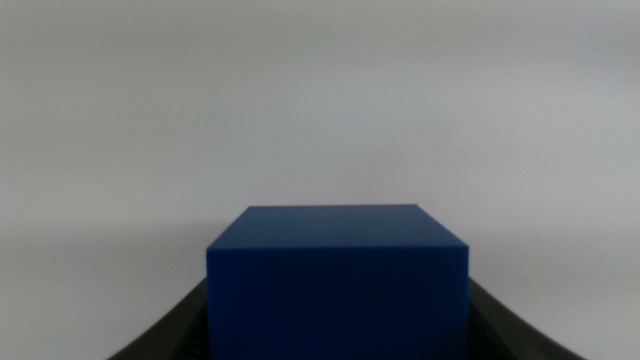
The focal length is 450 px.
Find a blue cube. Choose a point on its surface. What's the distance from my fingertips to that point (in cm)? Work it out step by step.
Where the fingertips would meet: pixel (341, 304), depth ≈ 11.9 cm
Blue cube: pixel (338, 279), depth ≈ 8.5 cm
Ahead = object depth - fingertip depth = 8.5 - 11.9 = -3.4 cm
Right of the fingertips ≈ -0.3 cm
Down from the fingertips ≈ -1.4 cm
Straight-line distance = √(ahead² + right² + down²) = √((-3.4)² + (-0.3)² + (-1.4)²) = 3.7 cm
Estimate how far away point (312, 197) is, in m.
0.192
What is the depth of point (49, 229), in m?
0.193
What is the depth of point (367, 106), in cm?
18.8
